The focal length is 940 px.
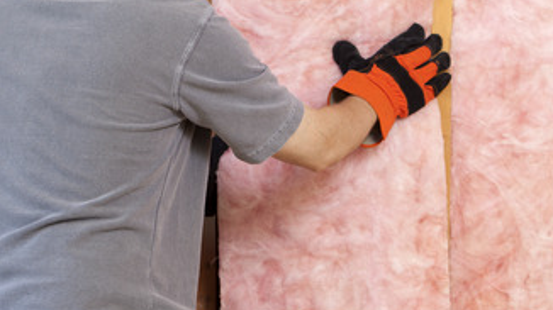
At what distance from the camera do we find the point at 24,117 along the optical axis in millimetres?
1620

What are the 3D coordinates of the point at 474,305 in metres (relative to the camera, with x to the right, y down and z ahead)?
(0.53, 0.40, 2.45)

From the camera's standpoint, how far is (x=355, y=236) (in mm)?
2324

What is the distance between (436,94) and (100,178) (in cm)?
100

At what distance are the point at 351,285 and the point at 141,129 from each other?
890mm

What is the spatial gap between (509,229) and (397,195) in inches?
13.8

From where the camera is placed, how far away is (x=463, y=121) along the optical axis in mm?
2418

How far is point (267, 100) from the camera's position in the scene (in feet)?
5.72

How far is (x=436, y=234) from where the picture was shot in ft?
7.61

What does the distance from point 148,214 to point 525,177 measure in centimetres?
114

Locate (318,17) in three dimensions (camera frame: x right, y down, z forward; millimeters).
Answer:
(106, -343, 2345)

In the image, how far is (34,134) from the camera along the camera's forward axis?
1.62m

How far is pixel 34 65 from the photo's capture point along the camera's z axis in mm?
1619

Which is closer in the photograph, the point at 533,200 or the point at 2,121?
the point at 2,121

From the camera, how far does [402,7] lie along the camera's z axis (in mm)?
2338

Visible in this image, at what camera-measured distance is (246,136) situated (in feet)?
5.69

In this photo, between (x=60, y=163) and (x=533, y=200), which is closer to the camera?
(x=60, y=163)

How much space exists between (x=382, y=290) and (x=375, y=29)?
65 cm

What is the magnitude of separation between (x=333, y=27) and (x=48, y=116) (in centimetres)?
93

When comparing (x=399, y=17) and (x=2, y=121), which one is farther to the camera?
(x=399, y=17)

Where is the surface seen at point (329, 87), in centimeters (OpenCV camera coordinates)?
(13, -17, 233)
